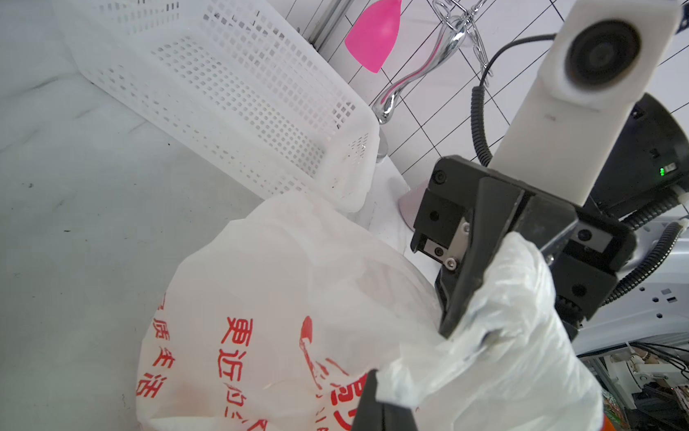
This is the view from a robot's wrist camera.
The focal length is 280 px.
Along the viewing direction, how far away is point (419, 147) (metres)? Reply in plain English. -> Point (419, 147) sits about 0.709 meters away.
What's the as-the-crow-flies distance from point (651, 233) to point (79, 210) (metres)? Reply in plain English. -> Around 0.506 meters.
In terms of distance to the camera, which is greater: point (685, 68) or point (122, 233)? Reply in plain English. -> Point (685, 68) lies farther out.
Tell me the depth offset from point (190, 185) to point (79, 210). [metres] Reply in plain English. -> Looks like -0.073 meters.
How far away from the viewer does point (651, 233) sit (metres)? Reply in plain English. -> It's roughly 0.224 meters from the lens.
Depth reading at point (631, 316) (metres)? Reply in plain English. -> Roughly 0.312 meters.
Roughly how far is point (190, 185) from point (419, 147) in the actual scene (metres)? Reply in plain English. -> Best guess: 0.546 meters.
